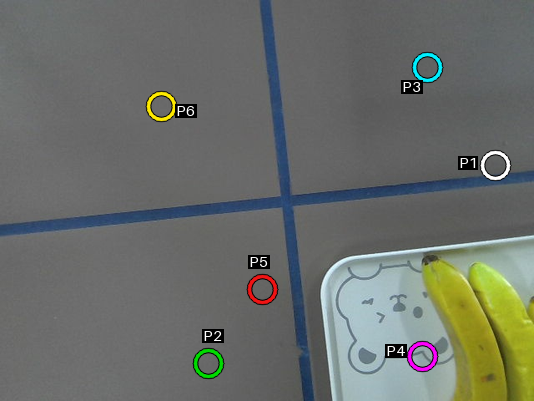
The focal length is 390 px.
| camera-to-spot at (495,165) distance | 14 in |
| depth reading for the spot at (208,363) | 14 in |
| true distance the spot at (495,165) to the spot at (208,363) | 12 in |
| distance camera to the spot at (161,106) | 13 in |
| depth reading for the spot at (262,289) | 14 in |
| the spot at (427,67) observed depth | 14 in |
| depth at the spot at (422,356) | 14 in |
